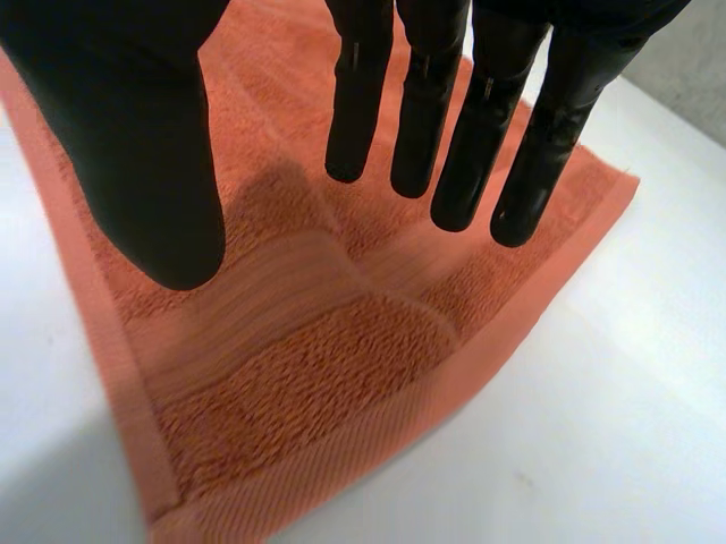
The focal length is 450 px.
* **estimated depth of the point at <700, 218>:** 38.4 centimetres
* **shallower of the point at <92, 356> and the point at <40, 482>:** the point at <40, 482>
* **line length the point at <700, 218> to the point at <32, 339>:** 47.4 centimetres
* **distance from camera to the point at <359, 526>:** 13.2 centimetres
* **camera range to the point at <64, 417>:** 13.9 centimetres
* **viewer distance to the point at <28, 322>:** 15.3 centimetres
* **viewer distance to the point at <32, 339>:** 15.0 centimetres
